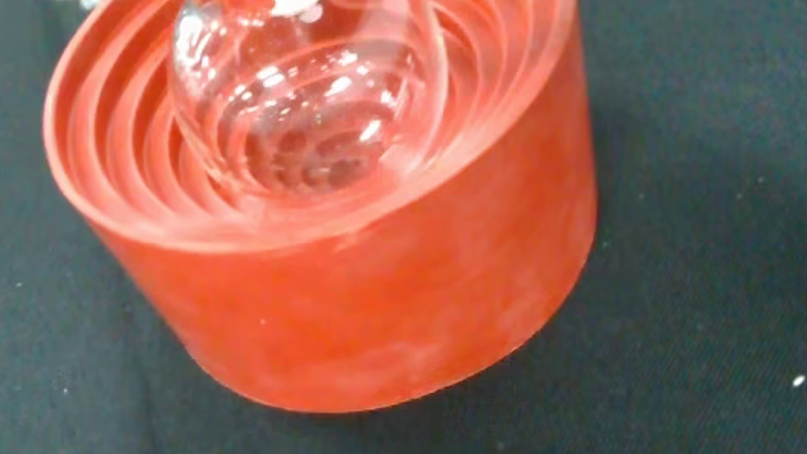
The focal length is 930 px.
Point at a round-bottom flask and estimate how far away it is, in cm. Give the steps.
Pixel: (306, 80)
Edges: (170, 77), (447, 77)
Size in pixels = 447 - 170 = 277 px
Real size ≈ 4.8 cm
Distance = focal length * real size / size in pixels = 930 * 4.8 / 277 = 16.1 cm
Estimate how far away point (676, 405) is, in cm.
15.7
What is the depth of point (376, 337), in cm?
15.5
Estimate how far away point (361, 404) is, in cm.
17.0
